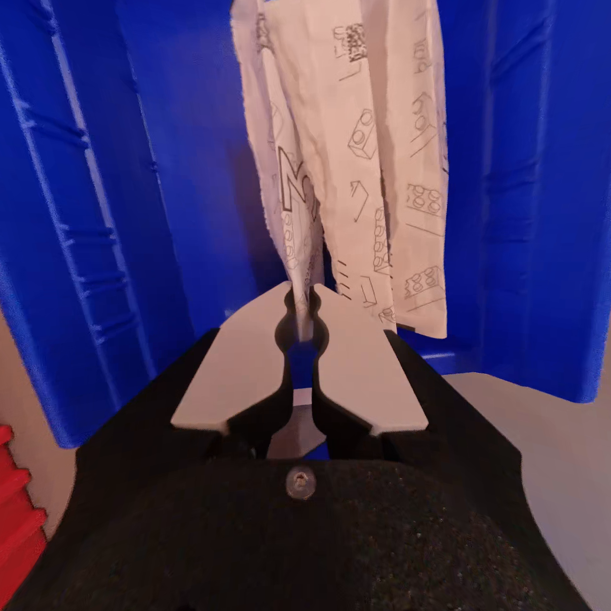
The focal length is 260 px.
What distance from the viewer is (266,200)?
115 millimetres

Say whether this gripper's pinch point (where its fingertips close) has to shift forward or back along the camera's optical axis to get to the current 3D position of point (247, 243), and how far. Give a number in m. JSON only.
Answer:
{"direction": "forward", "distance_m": 0.042}

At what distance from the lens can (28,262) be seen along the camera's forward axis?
100mm

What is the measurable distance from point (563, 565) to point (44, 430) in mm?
456

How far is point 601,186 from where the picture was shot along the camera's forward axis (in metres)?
0.083

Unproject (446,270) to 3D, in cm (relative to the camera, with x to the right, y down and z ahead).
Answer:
(9.0, -2.2, 16.4)

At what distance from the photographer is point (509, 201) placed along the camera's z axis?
0.378 ft

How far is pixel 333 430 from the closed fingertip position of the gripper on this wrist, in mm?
85

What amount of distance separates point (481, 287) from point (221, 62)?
20.5 centimetres

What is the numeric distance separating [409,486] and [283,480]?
0.024 meters

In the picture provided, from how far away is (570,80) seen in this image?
8.7 centimetres

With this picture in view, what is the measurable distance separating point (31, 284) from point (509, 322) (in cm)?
20.9

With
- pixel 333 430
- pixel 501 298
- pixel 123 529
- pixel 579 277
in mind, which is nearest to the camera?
pixel 123 529

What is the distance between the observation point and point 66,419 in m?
0.108

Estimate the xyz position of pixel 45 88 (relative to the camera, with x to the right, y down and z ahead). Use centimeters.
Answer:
(-11.2, -9.4, 11.1)

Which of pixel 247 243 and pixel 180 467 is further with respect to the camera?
pixel 247 243

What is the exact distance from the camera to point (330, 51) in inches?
3.48

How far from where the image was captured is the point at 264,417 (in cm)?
6.8

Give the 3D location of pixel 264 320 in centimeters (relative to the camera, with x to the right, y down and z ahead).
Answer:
(-1.6, 0.6, 9.8)

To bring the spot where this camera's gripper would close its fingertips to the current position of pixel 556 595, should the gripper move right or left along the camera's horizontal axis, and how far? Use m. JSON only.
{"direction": "right", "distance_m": 0.040}

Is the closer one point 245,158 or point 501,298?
point 501,298

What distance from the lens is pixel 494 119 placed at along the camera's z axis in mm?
117

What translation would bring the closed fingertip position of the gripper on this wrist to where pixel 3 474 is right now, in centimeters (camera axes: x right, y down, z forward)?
(-18.0, 11.1, 1.0)

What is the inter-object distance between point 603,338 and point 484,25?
0.141 meters

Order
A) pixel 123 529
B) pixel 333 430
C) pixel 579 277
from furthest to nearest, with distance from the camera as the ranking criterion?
pixel 579 277, pixel 333 430, pixel 123 529

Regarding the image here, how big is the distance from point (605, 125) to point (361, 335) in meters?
0.100

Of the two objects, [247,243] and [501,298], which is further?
[247,243]
